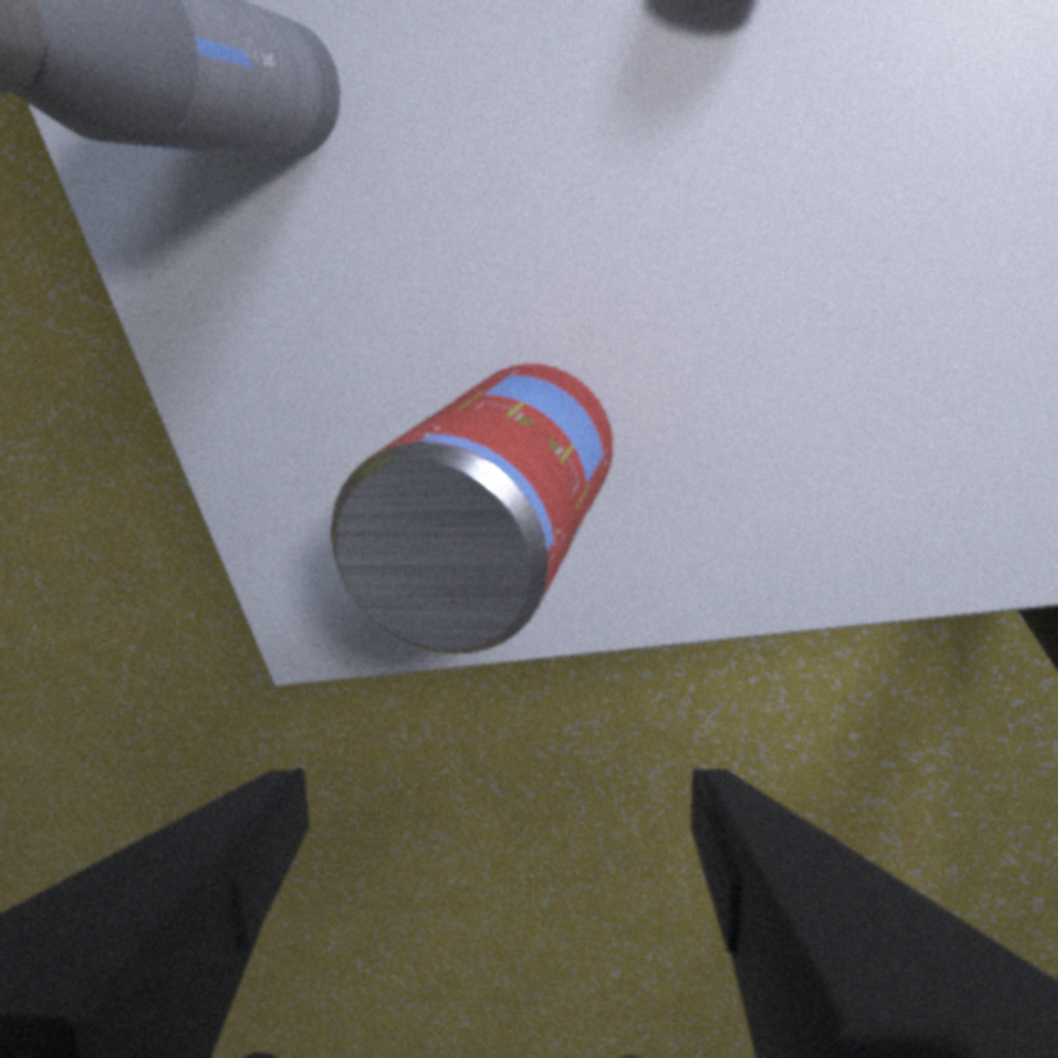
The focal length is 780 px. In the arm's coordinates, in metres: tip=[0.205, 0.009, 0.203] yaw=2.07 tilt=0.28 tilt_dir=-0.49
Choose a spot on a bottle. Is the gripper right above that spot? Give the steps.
Bottle: pixel (172, 74)
Going straight down, the gripper lands at: (636, 470)
Gap right in the image ≈ -0.118 m
Gap up in the image ≈ 0.136 m
Image right, in the arm's axes = (cos(yaw), sin(yaw)) = (cos(2.07), sin(2.07)) = (-0.479, 0.878)
Image up, in the arm's axes = (-sin(yaw), cos(yaw)) = (-0.878, -0.479)
Move = gap right * image right + gap up * image up = -0.118 * (-0.479, 0.878) + 0.136 * (-0.878, -0.479) = (-0.063, -0.169) m
New position = tip + move = (0.205, 0.009) + (-0.063, -0.169) = (0.142, -0.160) m
Distance to move = sqrt((-0.063)^2 + (-0.169)^2) = 0.180 m
Lined up (within 0.02 m)? 0.180 >= 0.02, so no
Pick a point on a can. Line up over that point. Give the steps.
Can: pixel (473, 509)
Going straight down, the gripper lands at: (636, 470)
Gap right in the image ≈ -0.029 m
Gap up in the image ≈ 0.026 m (as if seen from straight overhead; perspective puts the point's pixel below the landing spot)
Image right, in the arm's axes = (cos(yaw), sin(yaw)) = (cos(2.07), sin(2.07)) = (-0.479, 0.878)
Image up, in the arm's axes = (-sin(yaw), cos(yaw)) = (-0.878, -0.479)
Move = gap right * image right + gap up * image up = -0.029 * (-0.479, 0.878) + 0.026 * (-0.878, -0.479) = (-0.009, -0.038) m
New position = tip + move = (0.205, 0.009) + (-0.009, -0.038) = (0.196, -0.029) m
Distance to move = sqrt((-0.009)^2 + (-0.038)^2) = 0.039 m
Already lined up (within 0.02 m)? 0.039 >= 0.02, so no
